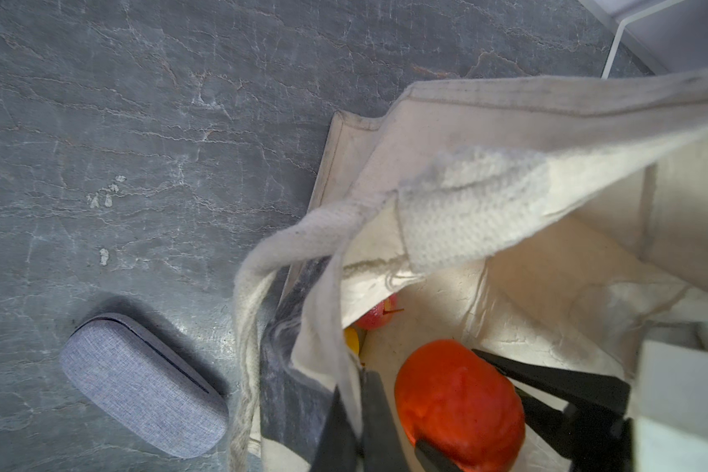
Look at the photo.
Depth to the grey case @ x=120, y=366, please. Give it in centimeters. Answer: about 24.2 cm
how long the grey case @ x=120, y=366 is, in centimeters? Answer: about 15.8 cm
